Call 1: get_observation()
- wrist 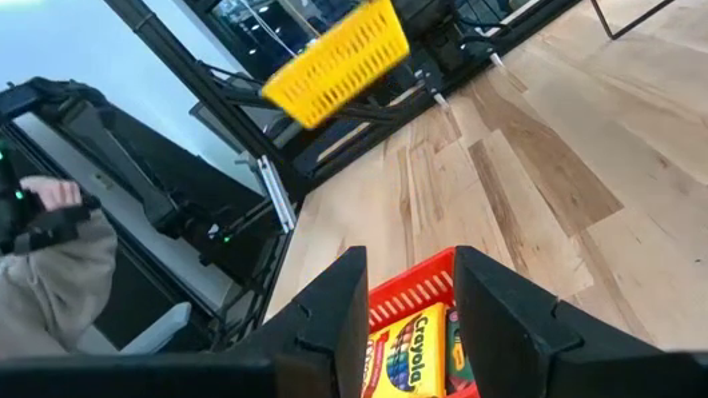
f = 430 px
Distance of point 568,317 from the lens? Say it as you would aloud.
Seven centimetres.
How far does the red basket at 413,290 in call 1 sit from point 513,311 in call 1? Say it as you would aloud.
Twenty-four centimetres.
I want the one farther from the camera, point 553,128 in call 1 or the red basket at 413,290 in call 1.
Point 553,128 in call 1.
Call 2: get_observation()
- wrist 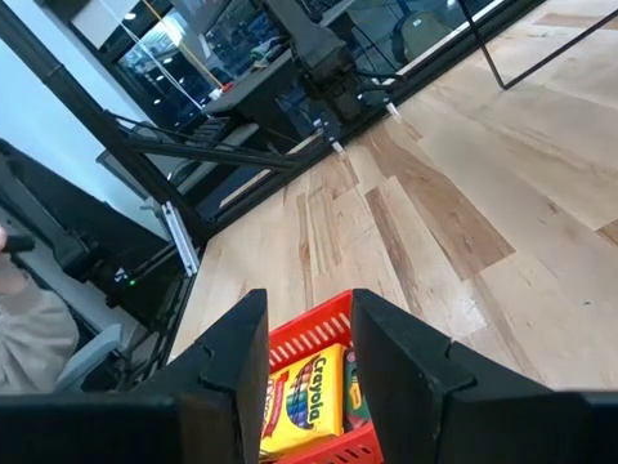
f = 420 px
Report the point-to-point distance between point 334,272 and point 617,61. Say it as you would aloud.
Thirty-four centimetres.
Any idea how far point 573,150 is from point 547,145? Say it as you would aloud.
Three centimetres.
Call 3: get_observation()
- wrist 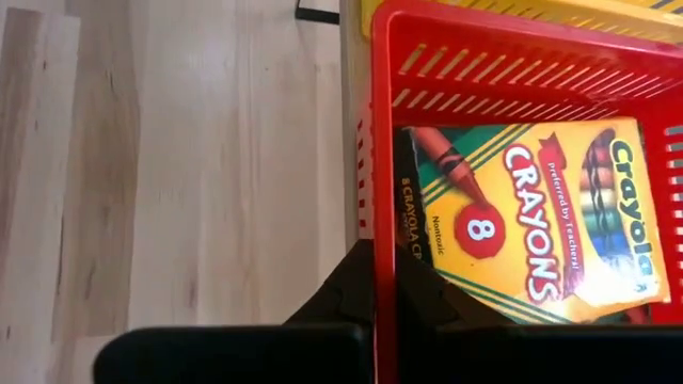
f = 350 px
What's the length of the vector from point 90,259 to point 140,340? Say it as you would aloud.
Twenty-six centimetres.
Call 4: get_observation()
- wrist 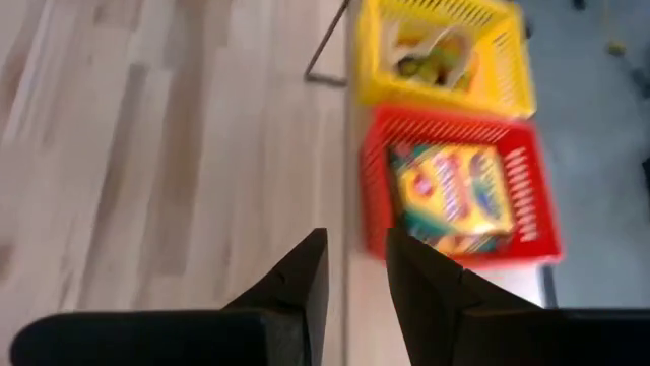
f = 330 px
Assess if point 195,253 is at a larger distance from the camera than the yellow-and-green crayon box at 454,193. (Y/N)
Y.
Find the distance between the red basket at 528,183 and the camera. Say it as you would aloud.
Twenty-seven centimetres.
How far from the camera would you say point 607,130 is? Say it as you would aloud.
One hundred seventy-nine centimetres.
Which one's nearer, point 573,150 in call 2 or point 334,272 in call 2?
Point 573,150 in call 2.
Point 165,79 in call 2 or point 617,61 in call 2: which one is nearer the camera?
Point 617,61 in call 2.
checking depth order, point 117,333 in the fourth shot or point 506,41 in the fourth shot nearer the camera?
Point 117,333 in the fourth shot.
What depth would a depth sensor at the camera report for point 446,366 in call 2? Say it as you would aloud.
Seven centimetres.
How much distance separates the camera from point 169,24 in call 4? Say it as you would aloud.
Forty centimetres.
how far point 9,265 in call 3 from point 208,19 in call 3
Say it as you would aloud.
Twenty-three centimetres.
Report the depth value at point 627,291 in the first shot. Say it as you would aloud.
Twenty-five centimetres.
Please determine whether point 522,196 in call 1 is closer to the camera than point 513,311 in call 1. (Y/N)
N.
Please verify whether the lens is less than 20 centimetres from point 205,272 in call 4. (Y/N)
N.
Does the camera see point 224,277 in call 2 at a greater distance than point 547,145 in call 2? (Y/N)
Y.
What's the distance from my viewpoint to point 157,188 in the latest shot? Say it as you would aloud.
Thirty-five centimetres.
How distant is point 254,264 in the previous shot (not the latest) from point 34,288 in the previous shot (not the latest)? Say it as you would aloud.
Fourteen centimetres.
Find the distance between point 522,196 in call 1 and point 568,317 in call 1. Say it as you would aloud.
Thirty-three centimetres.
